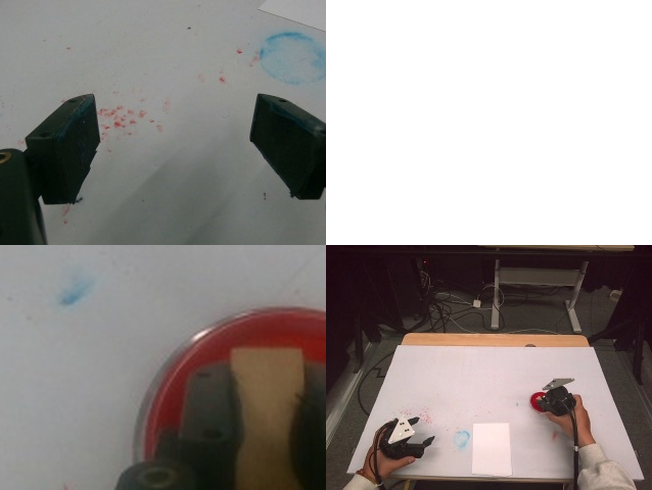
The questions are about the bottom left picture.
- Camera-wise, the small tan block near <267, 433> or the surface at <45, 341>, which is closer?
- It's the small tan block near <267, 433>.
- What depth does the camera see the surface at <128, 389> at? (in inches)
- Looks like 5.3 inches.
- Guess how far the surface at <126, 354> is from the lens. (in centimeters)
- Around 14.0 centimeters.
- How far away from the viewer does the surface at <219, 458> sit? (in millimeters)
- That's 77 millimeters.
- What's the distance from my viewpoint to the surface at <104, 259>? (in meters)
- About 0.154 meters from the camera.
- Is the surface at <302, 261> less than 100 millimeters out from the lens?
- no
